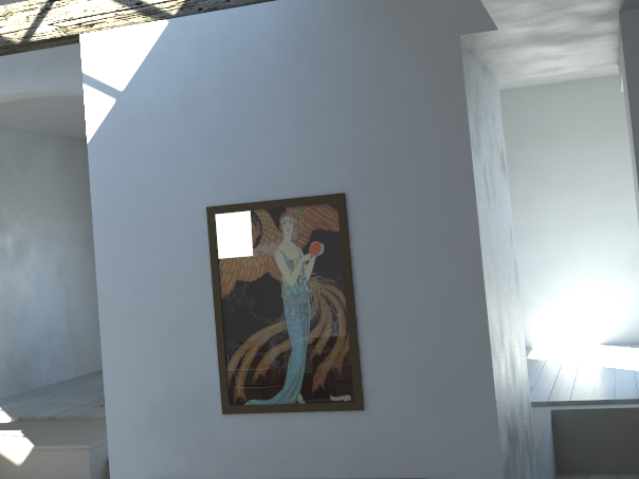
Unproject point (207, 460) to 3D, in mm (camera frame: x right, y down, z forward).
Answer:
(-565, 1114, 4814)

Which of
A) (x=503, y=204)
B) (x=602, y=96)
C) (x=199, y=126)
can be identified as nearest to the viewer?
(x=199, y=126)

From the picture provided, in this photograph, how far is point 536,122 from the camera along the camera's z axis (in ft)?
34.6

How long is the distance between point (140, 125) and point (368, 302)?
153 centimetres

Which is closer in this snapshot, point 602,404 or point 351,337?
point 351,337

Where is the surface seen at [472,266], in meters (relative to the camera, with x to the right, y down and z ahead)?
(0.71, 0.13, 4.39)

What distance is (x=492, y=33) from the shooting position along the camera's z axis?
14.4 ft

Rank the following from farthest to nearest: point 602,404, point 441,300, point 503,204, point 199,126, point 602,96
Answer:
point 602,96 → point 602,404 → point 503,204 → point 199,126 → point 441,300

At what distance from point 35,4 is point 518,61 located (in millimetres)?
2708

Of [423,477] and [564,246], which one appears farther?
[564,246]

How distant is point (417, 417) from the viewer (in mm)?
4486

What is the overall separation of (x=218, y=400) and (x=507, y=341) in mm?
1538

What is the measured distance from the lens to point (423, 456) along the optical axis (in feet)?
14.7

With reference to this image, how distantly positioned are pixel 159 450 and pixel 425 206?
1.87 meters

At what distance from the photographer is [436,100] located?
14.5 feet

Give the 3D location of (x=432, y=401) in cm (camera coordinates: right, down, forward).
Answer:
(53, 76, 446)

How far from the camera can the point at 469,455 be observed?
442cm

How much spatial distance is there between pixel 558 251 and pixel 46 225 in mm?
5940

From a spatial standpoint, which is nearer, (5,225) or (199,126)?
(199,126)

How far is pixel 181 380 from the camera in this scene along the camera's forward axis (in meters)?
4.85

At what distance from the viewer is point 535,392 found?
7724 mm

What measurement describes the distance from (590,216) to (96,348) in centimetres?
626

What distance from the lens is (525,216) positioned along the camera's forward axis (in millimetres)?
10621
